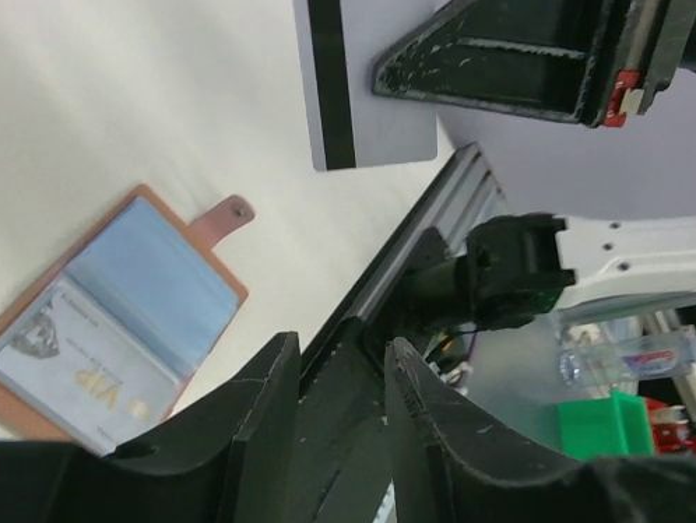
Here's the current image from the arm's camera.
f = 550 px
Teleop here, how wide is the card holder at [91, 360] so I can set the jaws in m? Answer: About 0.100 m
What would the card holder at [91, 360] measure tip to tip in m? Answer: About 0.184 m
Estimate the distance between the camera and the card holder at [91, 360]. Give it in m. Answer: About 0.290 m
